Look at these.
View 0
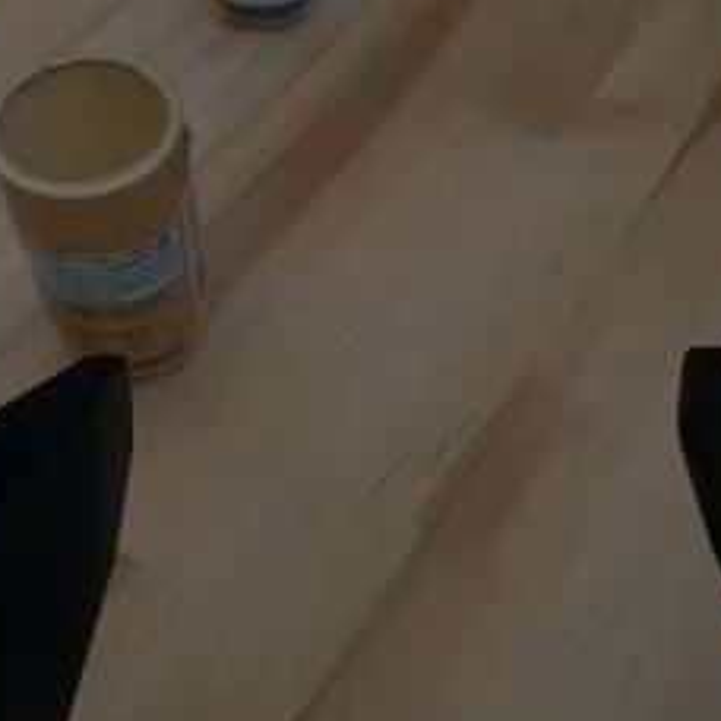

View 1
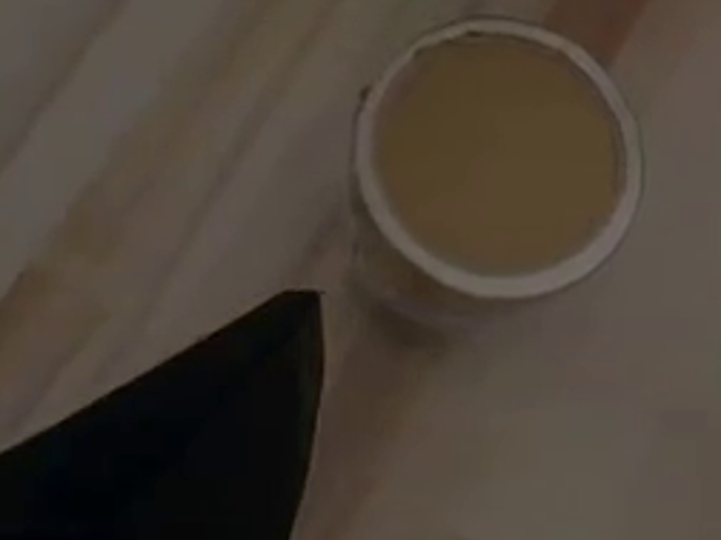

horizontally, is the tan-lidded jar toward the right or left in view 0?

left

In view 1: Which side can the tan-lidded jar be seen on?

right

